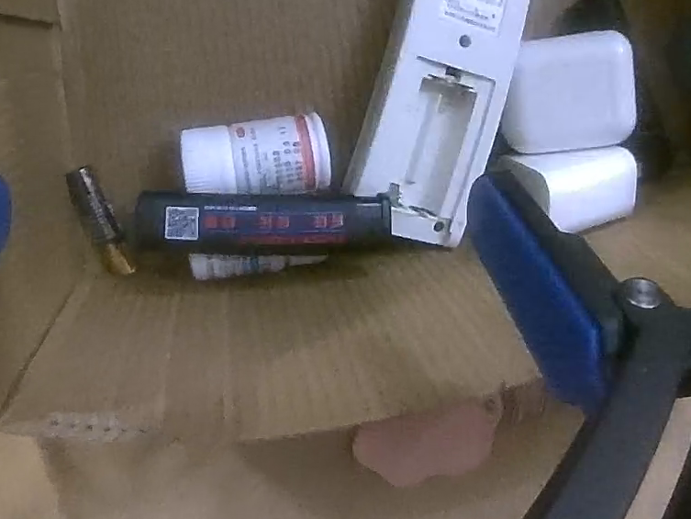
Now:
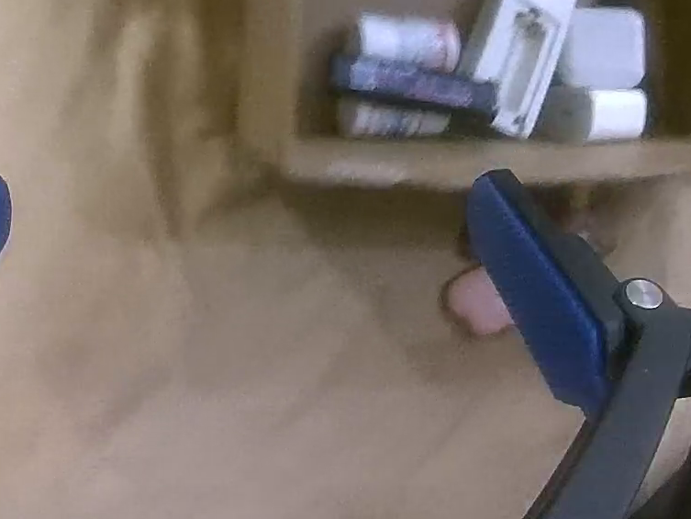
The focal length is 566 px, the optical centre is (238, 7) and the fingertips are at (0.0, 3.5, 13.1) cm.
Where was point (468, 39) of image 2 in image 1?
[358, 131]
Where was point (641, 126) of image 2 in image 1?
[631, 200]
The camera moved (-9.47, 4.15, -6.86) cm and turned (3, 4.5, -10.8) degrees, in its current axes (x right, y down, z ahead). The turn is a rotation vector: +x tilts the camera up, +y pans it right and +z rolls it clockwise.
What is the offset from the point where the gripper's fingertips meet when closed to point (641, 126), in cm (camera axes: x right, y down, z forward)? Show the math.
In image 1: (631, 200)
Lens distortion: too large to triangulate
Depth by eye ≈ 23.6 cm
Right of the camera ≈ 21.0 cm
Down from the camera ≈ 6.2 cm
From the fingertips = (right, down, depth) - fingertips = (21.0, 6.2, 23.6) - (0.0, 3.5, 13.1) = (21.0, 2.7, 10.5) cm
Between the fingers? no
